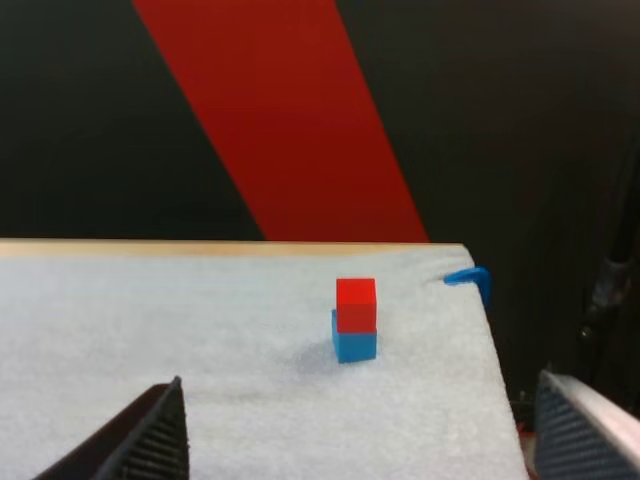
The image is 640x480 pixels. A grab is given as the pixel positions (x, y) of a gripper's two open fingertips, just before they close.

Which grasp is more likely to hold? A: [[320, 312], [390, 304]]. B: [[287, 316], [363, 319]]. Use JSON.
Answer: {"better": "A", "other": "finger_hits_object"}

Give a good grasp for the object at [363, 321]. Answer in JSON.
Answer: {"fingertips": [[326, 314], [386, 313]]}

